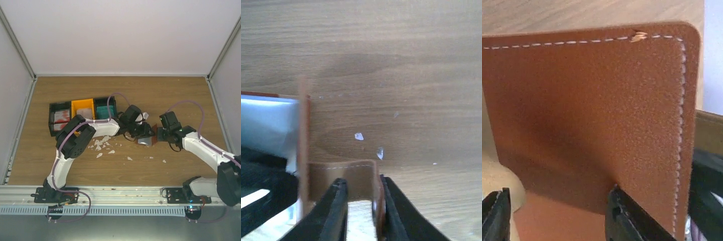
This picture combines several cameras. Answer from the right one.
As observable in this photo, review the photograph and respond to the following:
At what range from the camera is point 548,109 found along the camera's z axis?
0.285ft

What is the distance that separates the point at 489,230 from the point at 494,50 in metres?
0.049

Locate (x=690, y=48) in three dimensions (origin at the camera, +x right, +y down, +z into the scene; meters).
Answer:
(0.020, -0.017, 0.073)

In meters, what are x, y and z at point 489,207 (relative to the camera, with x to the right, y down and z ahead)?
(-0.030, 0.024, 0.078)

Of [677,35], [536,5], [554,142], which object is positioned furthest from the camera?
[536,5]

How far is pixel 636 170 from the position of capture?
93 mm

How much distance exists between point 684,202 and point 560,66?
0.055 m

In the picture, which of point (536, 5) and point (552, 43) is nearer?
point (552, 43)

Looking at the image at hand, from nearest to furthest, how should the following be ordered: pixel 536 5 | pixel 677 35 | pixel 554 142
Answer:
pixel 677 35, pixel 554 142, pixel 536 5

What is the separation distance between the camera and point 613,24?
19.4 centimetres

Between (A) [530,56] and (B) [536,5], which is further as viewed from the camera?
(B) [536,5]

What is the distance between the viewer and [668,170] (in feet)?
0.300

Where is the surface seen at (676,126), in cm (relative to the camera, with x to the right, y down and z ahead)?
(1.9, 0.1, 8.4)

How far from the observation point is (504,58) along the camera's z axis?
82 millimetres

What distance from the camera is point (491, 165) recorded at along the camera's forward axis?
10.3cm

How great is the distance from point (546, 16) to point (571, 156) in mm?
75

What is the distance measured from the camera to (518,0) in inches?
4.65

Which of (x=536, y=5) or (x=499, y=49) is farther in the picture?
(x=536, y=5)

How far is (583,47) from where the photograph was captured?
7.6 cm

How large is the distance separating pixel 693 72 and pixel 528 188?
0.218ft

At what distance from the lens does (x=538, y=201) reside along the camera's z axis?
4.23 inches

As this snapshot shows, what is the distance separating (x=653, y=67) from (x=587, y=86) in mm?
18
